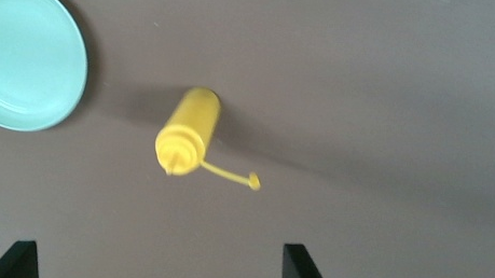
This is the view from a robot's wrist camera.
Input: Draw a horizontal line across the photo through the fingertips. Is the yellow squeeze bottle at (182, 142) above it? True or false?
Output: true
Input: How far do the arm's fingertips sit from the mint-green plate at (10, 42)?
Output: 0.45 m
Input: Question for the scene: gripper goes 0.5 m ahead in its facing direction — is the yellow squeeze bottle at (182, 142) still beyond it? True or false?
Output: false
